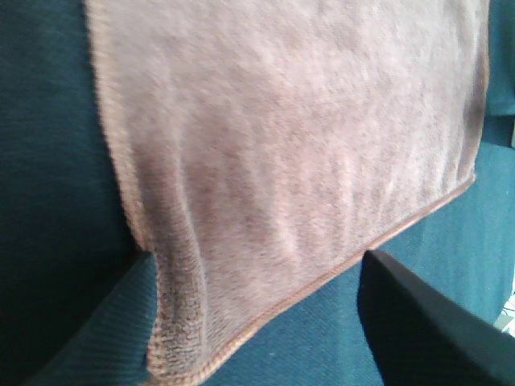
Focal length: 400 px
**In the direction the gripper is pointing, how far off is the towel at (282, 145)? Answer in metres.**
0.053 metres.

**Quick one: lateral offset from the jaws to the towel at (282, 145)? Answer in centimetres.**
1.1 centimetres to the right.

